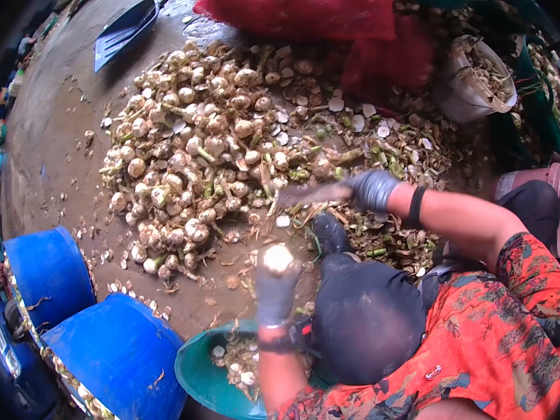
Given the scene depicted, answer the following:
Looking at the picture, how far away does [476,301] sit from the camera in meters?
0.146

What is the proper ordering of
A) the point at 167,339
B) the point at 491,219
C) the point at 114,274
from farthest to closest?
the point at 114,274 → the point at 167,339 → the point at 491,219

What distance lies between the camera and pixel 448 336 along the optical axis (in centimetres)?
13.9

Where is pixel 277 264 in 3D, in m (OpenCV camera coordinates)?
(-0.004, 0.085, 0.332)

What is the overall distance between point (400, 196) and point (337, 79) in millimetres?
417

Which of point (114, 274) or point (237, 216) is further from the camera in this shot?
point (114, 274)

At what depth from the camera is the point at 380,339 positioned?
15.4 centimetres

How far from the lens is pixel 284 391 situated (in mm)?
282

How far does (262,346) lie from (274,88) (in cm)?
65.7

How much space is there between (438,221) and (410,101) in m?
0.495

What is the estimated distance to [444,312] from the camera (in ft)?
0.554

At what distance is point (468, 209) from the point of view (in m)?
0.242

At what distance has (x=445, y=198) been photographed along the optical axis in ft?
0.913

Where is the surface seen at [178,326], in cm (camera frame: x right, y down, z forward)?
(-38.9, 43.4, 66.2)

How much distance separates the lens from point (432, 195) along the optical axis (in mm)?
298

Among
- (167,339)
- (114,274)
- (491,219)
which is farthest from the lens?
(114,274)

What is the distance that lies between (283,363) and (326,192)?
0.342 m

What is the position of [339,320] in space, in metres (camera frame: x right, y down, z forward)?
(0.059, 0.111, 0.190)

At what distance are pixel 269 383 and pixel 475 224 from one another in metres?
0.433

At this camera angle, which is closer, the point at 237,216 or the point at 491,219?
the point at 491,219

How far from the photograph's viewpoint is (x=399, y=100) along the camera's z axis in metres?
0.542

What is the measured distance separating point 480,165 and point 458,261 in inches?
19.71
